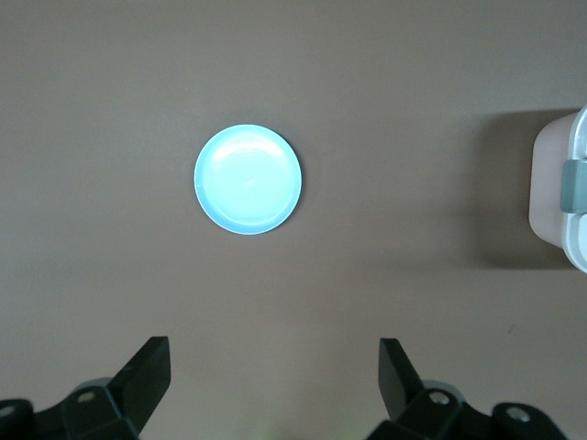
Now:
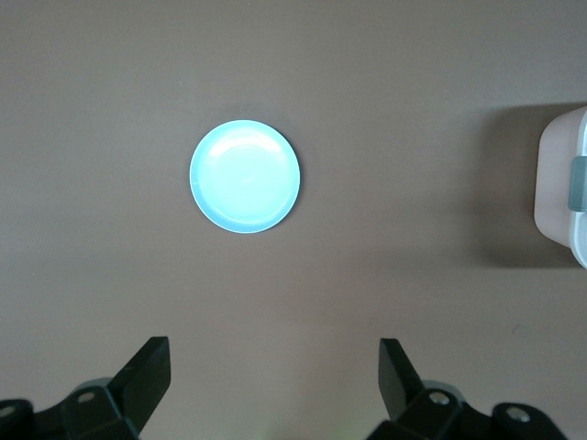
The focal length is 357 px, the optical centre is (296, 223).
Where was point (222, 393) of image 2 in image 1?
[224, 393]
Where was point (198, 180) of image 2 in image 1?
[202, 182]
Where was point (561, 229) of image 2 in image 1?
[555, 231]
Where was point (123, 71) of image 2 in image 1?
[130, 76]
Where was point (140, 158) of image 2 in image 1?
[146, 161]
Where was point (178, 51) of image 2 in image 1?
[184, 58]
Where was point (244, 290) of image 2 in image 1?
[246, 290]
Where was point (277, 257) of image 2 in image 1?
[279, 258]
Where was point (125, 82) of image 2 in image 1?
[131, 88]
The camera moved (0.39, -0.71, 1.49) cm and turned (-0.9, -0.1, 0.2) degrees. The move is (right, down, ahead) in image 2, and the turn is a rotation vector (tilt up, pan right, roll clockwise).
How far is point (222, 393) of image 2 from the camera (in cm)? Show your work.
Match in image 1: (224, 393)
Lens distortion: small
Without the rotation = (224, 393) rotated by (0.9, 0.1, -0.2) degrees = (226, 386)
Disparity in y = 386 − 393 = -7 px, too small to triangulate
Estimated depth ≈ 67.9 cm
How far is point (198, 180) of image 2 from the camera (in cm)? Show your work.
Match in image 1: (202, 182)
Lens distortion: small
Without the rotation = (202, 182) rotated by (0.9, 0.1, -0.2) degrees = (202, 177)
Disparity in x = 202 − 198 = 4 px, too small to triangulate
Estimated depth ≈ 60.2 cm
